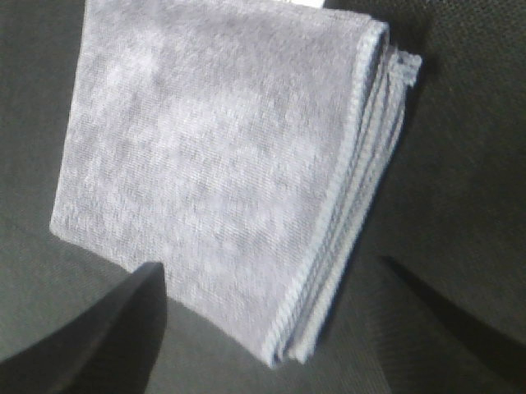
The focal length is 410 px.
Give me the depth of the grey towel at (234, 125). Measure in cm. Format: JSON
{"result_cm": 18.5}
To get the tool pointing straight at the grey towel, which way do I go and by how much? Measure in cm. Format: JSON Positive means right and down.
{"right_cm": -1.1, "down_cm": -3.1}
